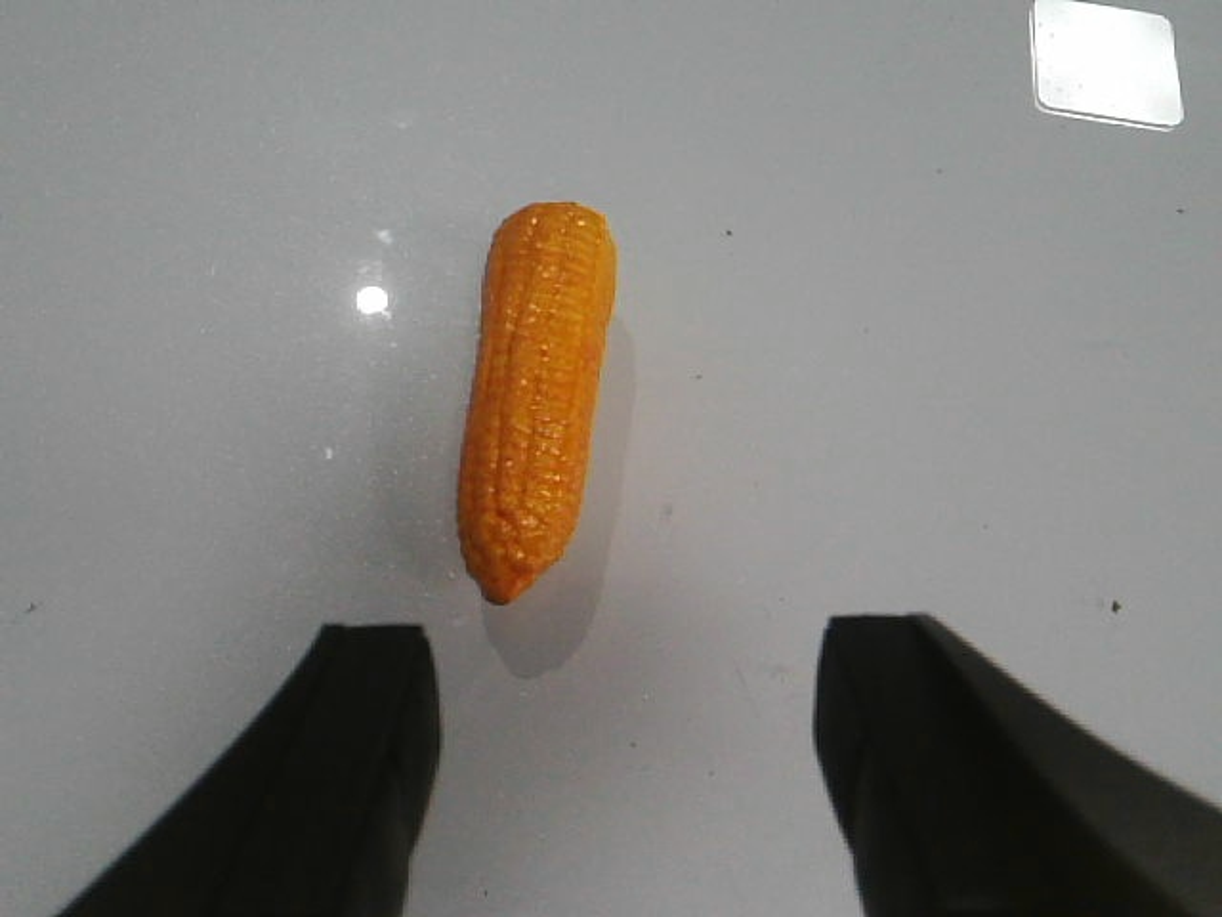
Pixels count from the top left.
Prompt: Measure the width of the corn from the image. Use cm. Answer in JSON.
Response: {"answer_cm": 4.0}

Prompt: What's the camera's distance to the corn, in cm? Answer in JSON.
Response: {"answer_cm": 28.3}

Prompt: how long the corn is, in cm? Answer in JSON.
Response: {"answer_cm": 13.2}

